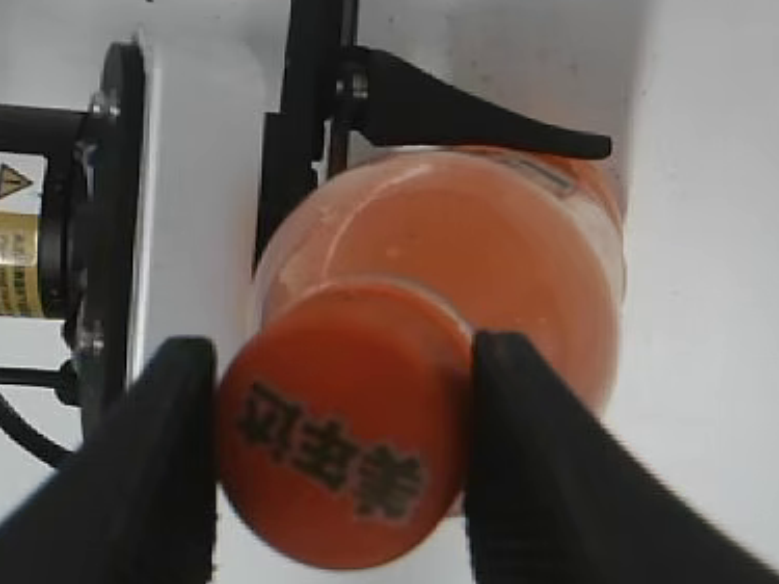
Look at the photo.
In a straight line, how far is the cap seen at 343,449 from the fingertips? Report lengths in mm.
16 millimetres
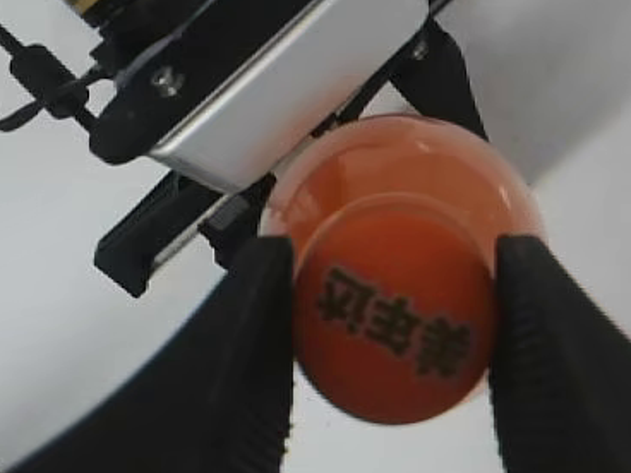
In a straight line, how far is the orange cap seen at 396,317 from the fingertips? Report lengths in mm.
11 millimetres
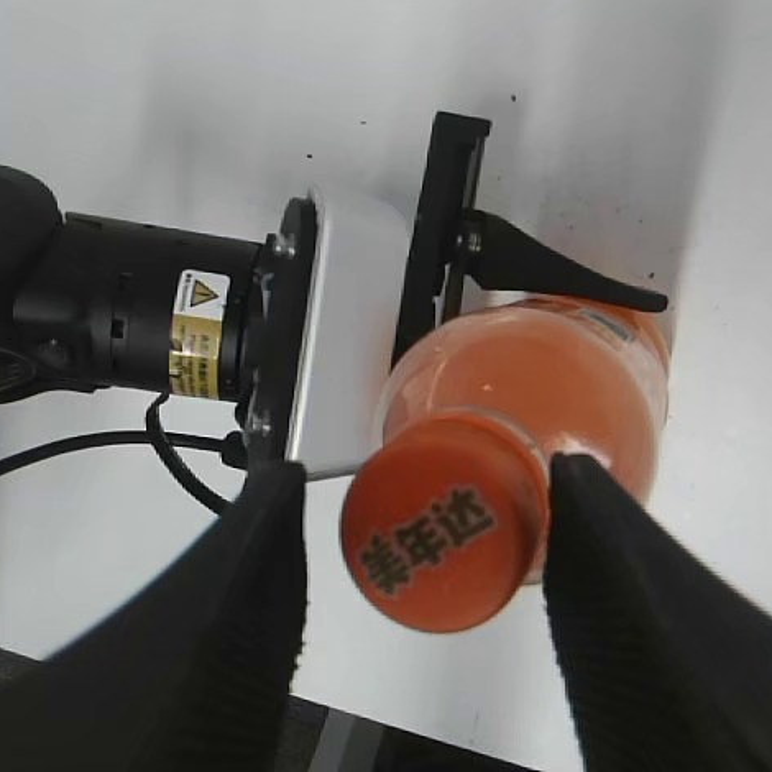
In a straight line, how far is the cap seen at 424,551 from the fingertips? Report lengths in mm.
9 millimetres
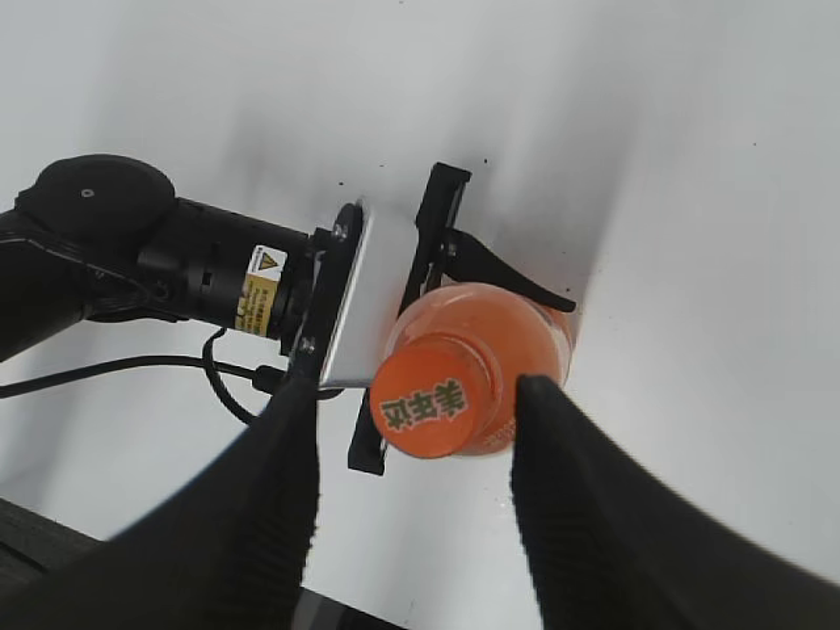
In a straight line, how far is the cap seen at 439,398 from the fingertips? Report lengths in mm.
31 millimetres
